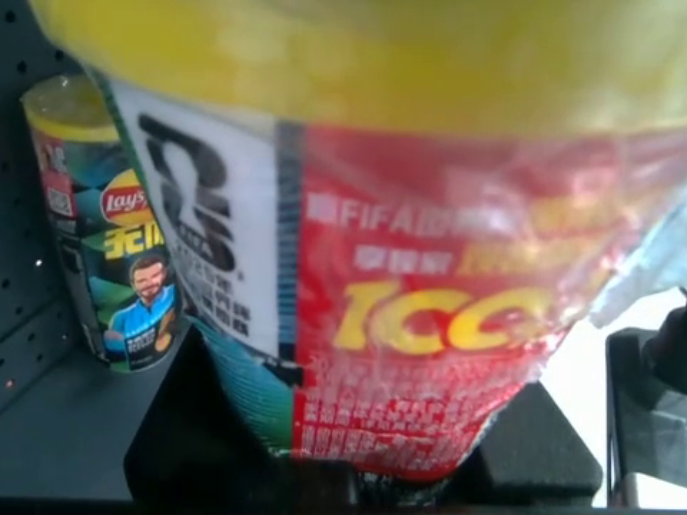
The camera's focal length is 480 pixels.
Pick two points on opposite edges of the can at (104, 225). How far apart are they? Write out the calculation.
Actual span ≈ 19.4 cm
Opposite edges: (62, 76), (145, 368)
Span in pixels = sqrt((145 - 62)^2 + (368 - 76)^2) = 304 px
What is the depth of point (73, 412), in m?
0.319
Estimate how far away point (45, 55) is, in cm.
25.1
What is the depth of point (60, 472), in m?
0.289
